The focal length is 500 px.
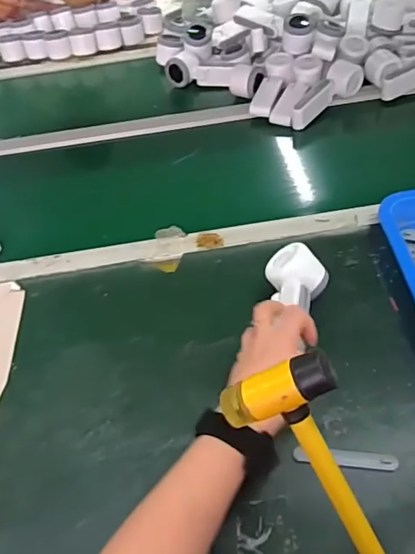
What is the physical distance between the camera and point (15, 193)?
0.914m

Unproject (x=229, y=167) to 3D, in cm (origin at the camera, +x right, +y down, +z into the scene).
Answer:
(4.6, -21.4, 98.8)

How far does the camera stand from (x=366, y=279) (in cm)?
61.7

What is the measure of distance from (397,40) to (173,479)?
0.986m

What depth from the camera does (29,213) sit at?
90.2 cm

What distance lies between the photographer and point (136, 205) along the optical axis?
989 millimetres

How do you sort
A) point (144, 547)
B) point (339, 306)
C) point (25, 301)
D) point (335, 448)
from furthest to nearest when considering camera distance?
point (25, 301)
point (339, 306)
point (335, 448)
point (144, 547)

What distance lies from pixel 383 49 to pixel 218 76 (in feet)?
1.045

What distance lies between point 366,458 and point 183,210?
2.151ft

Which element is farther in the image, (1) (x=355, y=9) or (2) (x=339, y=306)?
(1) (x=355, y=9)

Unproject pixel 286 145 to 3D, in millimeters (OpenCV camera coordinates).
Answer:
(159, -261, 992)

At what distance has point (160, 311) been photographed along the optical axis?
63.6 centimetres

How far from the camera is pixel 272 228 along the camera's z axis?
0.715m

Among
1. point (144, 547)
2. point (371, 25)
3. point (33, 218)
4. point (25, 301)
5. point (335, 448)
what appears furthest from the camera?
point (371, 25)

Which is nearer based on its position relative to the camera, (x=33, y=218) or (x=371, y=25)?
(x=33, y=218)

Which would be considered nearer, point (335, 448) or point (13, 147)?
point (335, 448)

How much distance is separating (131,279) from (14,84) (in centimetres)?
86.4

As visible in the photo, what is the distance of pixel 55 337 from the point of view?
62.1cm

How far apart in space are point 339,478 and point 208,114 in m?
0.818

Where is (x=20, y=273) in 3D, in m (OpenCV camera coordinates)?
(-0.255, -0.004, 0.698)

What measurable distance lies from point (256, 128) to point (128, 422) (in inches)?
24.92

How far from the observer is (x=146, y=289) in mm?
658

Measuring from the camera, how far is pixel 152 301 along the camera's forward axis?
64.7 cm
